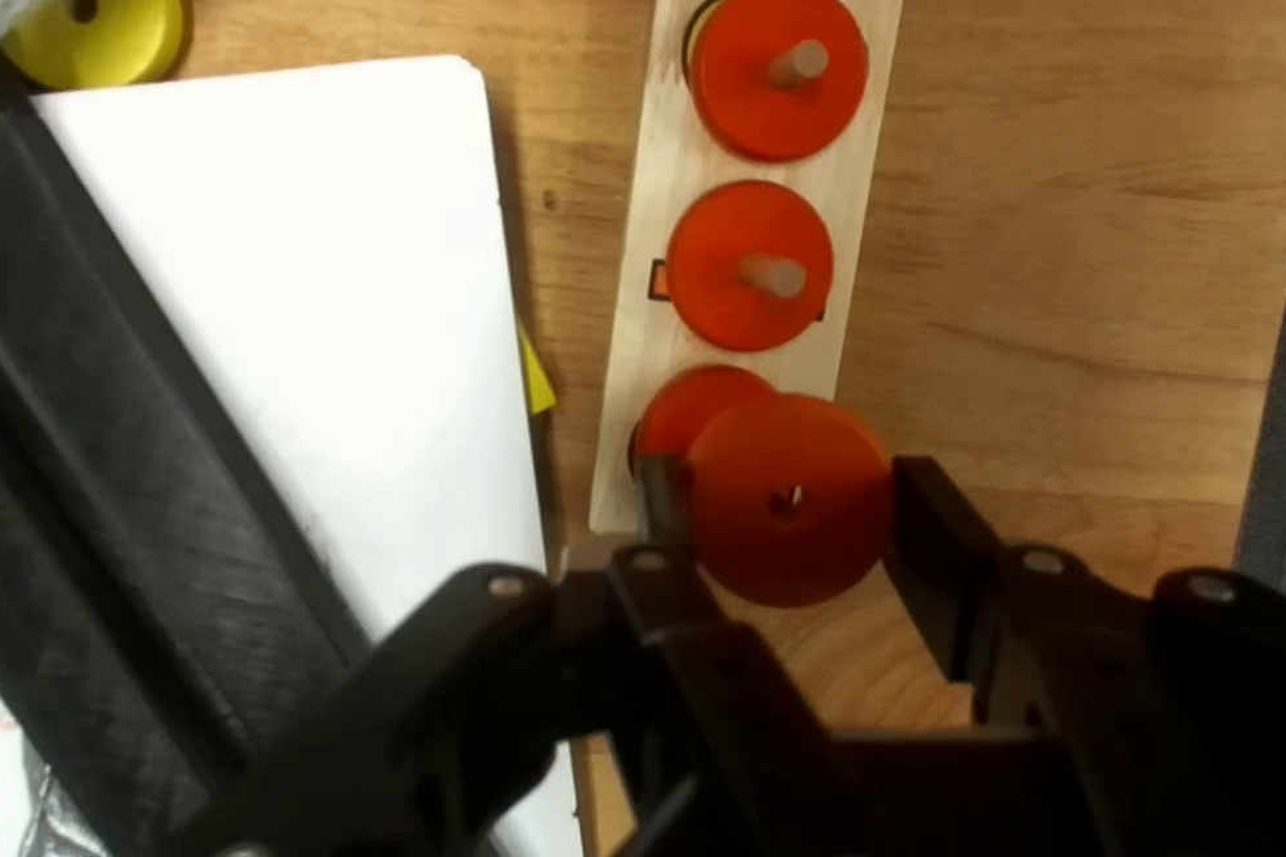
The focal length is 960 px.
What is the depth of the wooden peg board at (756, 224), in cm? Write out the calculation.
Physical span ~ 5.3 cm
Edges: (631, 208), (860, 238)
Span in pixels = sqrt((860 - 631)**2 + (238 - 208)**2) = 231 px
Depth = focal length * physical span / span in pixels = 960 * 5.3 / 231 = 22.0 cm
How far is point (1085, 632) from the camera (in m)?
0.103
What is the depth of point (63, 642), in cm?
18.8
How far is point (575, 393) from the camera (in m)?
0.228
